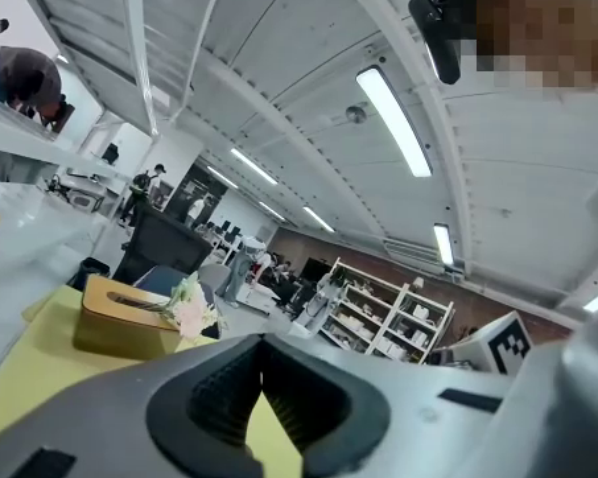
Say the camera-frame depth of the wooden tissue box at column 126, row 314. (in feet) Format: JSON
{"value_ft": 0.8}
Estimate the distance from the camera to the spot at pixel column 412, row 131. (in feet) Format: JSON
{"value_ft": 5.0}
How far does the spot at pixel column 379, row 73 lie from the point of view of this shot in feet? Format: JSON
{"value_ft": 3.9}
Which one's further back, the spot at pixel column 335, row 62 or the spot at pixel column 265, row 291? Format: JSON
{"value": "spot at pixel column 265, row 291"}
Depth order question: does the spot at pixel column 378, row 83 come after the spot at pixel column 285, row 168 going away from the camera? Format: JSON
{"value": false}
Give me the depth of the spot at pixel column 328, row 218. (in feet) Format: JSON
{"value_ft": 17.2}
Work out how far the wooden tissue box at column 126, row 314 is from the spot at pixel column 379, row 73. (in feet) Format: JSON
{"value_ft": 6.0}
